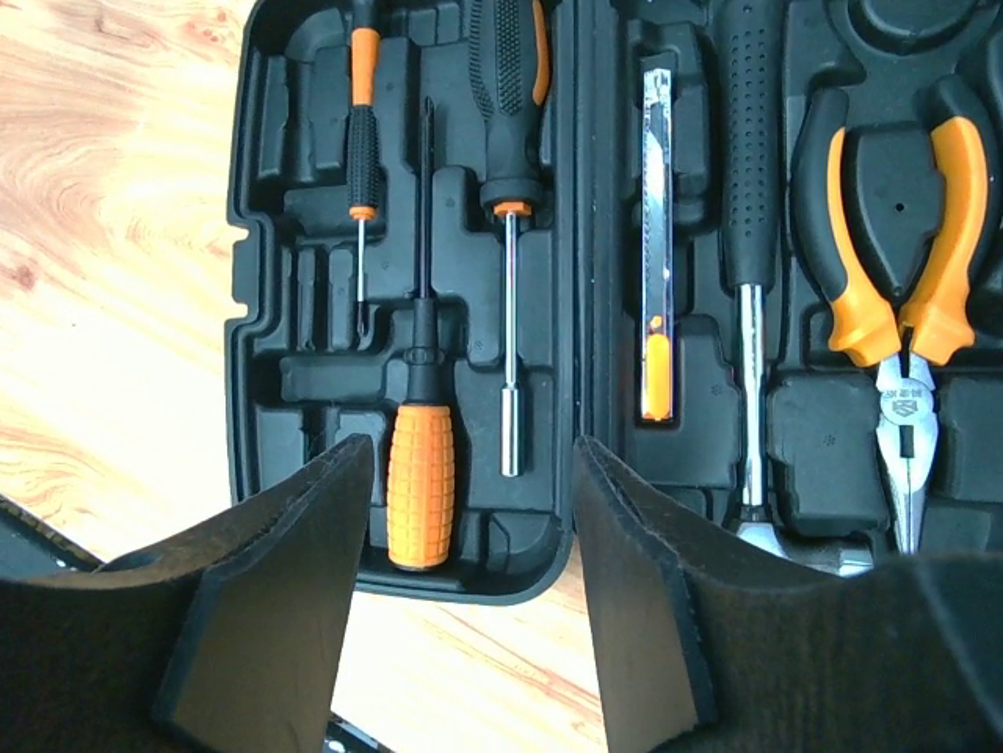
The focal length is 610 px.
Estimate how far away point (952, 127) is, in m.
0.193
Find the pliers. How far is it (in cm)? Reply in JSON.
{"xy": [931, 328], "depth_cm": 19.2}
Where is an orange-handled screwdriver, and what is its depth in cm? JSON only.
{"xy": [423, 463], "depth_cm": 23.0}
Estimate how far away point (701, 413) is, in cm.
21.1
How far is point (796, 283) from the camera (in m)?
0.215
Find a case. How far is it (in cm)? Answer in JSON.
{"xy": [304, 391], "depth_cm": 27.1}
